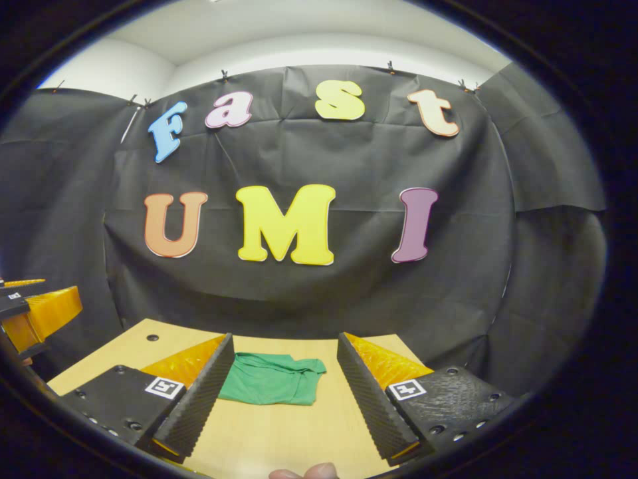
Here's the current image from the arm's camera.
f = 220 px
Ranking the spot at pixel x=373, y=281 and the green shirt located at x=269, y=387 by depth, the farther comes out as the spot at pixel x=373, y=281.
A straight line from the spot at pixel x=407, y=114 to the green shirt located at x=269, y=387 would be 118.2 centimeters long.
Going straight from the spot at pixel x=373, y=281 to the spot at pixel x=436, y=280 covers 26.8 centimeters.
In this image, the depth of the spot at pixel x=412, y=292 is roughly 75.1 centimeters.
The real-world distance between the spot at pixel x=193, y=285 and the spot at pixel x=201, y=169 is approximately 53.1 centimeters.
